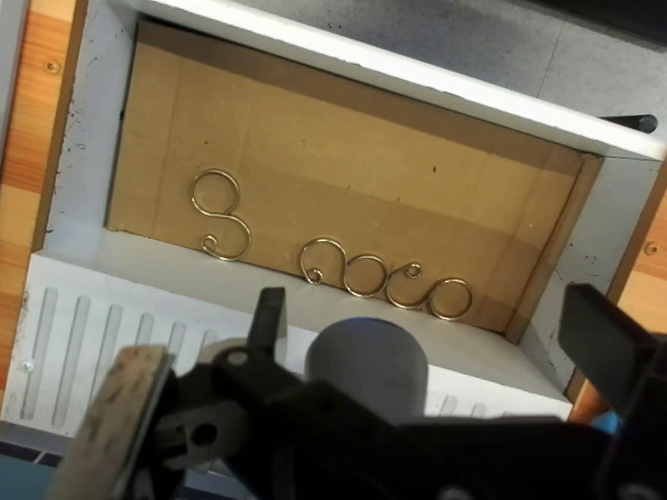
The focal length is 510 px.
Please compare point (389,177) and point (552,43) and say which is nearer to the camera. Point (389,177)
Distance from camera to point (538,187): does it exceed 30 centimetres? True or false? True
depth of point (422,52) relative to point (108,158), how much more Around 46.3 centimetres
What's the distance from my viewpoint to point (205,226)? Around 38.8 centimetres
What's the depth to point (276,62)? Around 36.0 centimetres
Find the distance between point (552,43) and point (389,177). Around 61.2 centimetres
Please estimate how far point (205,226) lies from point (422,52). Around 58.8 centimetres
